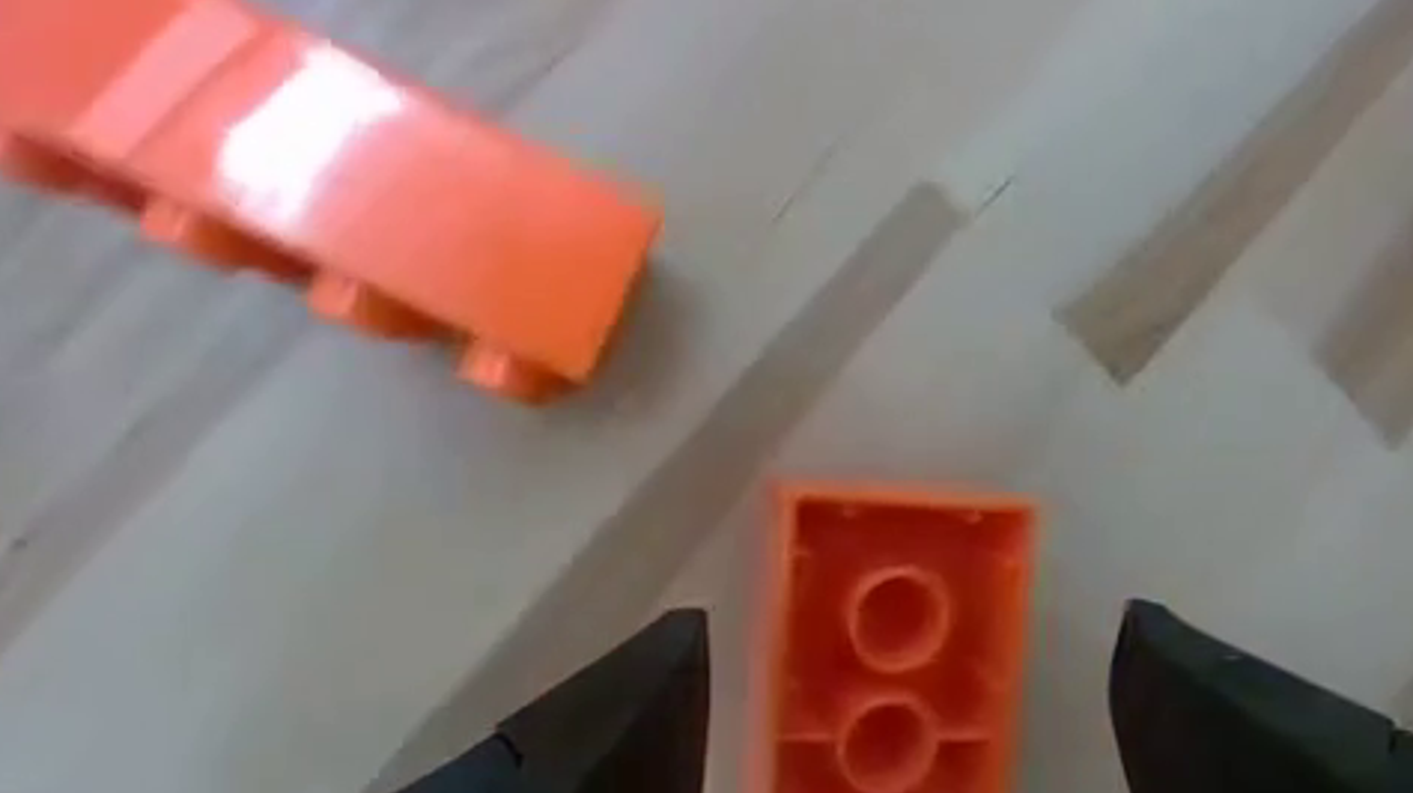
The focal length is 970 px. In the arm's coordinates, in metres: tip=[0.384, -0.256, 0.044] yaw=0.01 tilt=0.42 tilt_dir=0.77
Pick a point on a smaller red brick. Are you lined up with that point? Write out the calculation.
Smaller red brick: pixel (886, 725)
Going straight down, the gripper lands at: (881, 644)
Error right in the picture ≈ 0.000 m
Error up in the picture ≈ -0.010 m
Picture right, in the arm's axes = (cos(yaw), sin(yaw)) = (cos(0.01), sin(0.01)) = (1.000, 0.010)
Picture up, in the arm's axes = (-sin(yaw), cos(yaw)) = (-0.010, 1.000)
Move = error right * picture right + error up * picture up = 0.000 * (1.000, 0.010) + (-0.010) * (-0.010, 1.000) = (0.000, -0.010) m
Goal = tip + move = (0.384, -0.256) + (0.000, -0.010) = (0.384, -0.266) m
Distance to move = sqrt(0.000^2 + (-0.010)^2) = 0.010 m
Lined up (within 0.02 m)? 0.010 < 0.02, so yes
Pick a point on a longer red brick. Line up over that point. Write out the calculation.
Longer red brick: pixel (287, 162)
Going straight down, the gripper lands at: (881, 644)
Error right in the picture ≈ -0.063 m
Error up in the picture ≈ 0.052 m
Picture right, in the arm's axes = (cos(yaw), sin(yaw)) = (cos(0.01), sin(0.01)) = (1.000, 0.010)
Picture up, in the arm's axes = (-sin(yaw), cos(yaw)) = (-0.010, 1.000)
Move = error right * picture right + error up * picture up = -0.063 * (1.000, 0.010) + 0.052 * (-0.010, 1.000) = (-0.064, 0.051) m
Goal = tip + move = (0.384, -0.256) + (-0.064, 0.051) = (0.320, -0.205) m
Distance to move = sqrt((-0.064)^2 + 0.051^2) = 0.082 m
Lined up already (within 0.02 m)? 0.082 >= 0.02, so no
